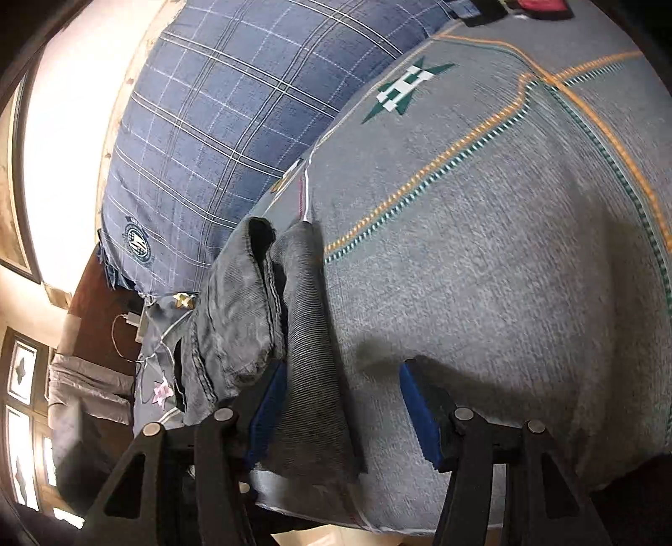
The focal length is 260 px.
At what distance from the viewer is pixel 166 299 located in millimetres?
685

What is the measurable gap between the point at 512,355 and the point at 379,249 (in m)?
0.094

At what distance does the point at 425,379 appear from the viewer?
9.2cm

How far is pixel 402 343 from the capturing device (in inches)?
4.69

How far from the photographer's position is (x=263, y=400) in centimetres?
8.3

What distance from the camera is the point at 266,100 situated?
1.044 ft

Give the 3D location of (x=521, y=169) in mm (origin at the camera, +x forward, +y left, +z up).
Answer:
(85, -83, 56)

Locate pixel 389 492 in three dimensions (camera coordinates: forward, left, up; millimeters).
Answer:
(97, -25, -97)

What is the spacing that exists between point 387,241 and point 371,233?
17 mm

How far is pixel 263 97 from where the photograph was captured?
0.313 meters

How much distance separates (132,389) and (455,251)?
3.187 ft

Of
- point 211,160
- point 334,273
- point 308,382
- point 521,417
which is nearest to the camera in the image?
point 521,417

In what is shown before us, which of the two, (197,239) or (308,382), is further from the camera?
(197,239)

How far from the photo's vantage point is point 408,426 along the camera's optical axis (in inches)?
4.08

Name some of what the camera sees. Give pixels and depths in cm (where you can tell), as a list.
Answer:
- pants (294, 336)
- large blue plaid pillow (219, 139): 36.6 cm

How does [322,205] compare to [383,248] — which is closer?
[383,248]

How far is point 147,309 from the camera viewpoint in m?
0.733

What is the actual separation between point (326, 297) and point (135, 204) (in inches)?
24.97
